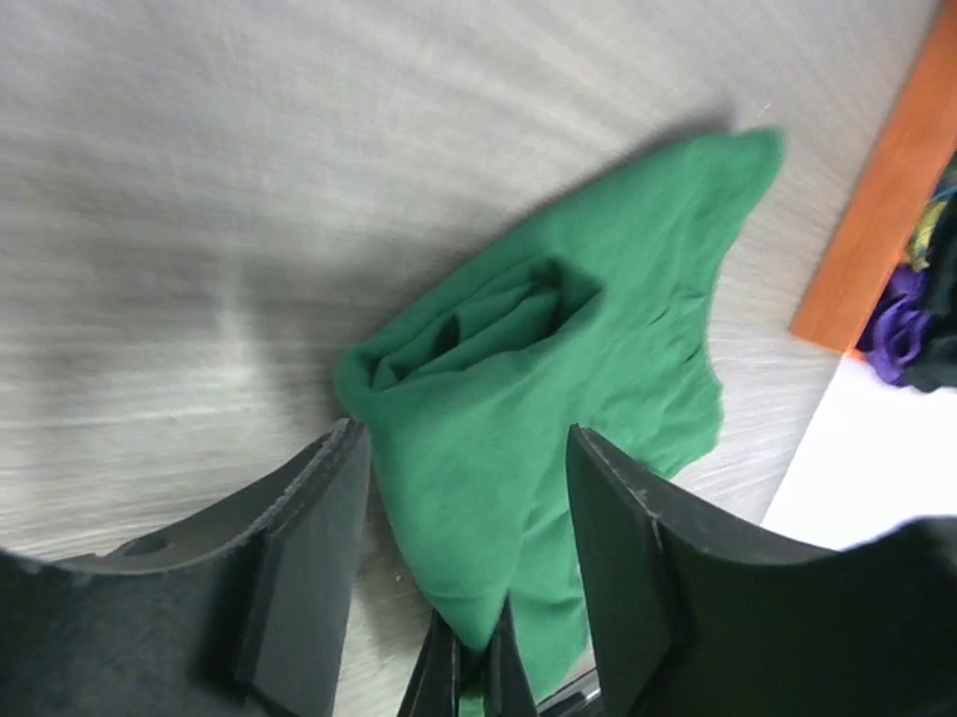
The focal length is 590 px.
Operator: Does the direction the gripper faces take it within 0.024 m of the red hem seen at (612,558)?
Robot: The camera can't see the red hem from here.
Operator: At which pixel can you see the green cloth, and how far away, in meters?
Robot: (552,359), 0.216 m
